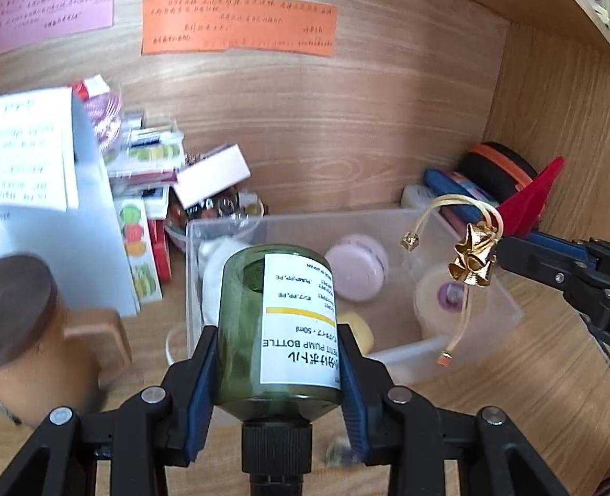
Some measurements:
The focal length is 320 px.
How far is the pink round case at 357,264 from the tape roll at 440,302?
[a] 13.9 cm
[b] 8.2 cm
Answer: b
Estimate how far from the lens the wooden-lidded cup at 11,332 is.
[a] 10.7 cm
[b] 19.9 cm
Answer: a
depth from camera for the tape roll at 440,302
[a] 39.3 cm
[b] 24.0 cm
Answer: b
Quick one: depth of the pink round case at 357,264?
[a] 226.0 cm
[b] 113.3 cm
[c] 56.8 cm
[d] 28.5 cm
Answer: d
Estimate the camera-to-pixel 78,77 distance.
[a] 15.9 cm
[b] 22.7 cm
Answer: b
